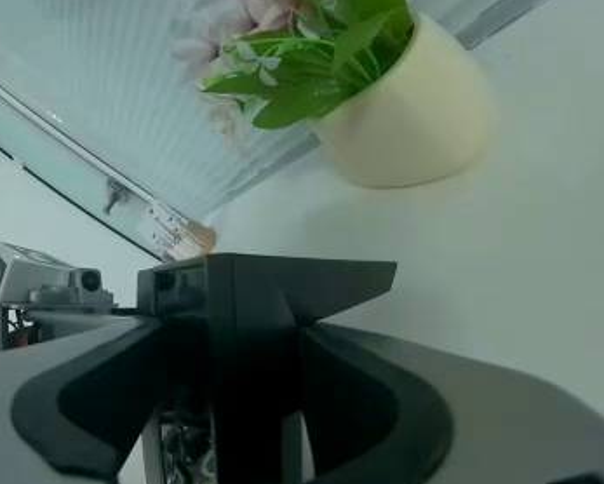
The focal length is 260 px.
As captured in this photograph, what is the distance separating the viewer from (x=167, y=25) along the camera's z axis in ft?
0.731

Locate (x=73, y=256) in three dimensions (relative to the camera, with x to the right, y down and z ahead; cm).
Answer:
(-122.4, 14.0, 111.2)

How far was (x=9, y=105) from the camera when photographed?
0.395 m

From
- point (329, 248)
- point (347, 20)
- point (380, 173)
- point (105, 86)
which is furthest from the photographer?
point (105, 86)

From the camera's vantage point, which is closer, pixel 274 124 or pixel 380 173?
pixel 274 124

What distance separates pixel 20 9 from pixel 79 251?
1315 mm

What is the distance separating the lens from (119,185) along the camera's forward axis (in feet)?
2.063

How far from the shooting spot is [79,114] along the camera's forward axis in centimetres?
40.1

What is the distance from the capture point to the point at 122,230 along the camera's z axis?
1177mm

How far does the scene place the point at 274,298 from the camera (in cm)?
9.8

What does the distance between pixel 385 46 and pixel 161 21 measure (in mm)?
280

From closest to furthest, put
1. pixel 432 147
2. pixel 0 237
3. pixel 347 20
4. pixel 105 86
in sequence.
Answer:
pixel 347 20 → pixel 432 147 → pixel 105 86 → pixel 0 237

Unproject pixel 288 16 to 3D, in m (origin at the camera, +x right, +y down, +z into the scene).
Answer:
(0.000, -0.133, 0.124)

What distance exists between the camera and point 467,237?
6.28 inches

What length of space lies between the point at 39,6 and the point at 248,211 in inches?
20.39

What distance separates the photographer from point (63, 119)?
0.426 meters

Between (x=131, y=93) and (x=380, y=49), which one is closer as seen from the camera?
(x=380, y=49)

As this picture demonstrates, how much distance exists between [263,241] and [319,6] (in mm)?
281

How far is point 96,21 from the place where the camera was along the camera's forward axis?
0.212 m

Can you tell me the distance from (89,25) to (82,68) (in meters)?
0.111

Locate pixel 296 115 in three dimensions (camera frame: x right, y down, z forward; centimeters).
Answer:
(-0.1, -8.4, 16.5)

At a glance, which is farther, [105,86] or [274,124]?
[105,86]

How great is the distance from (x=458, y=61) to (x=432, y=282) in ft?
0.434
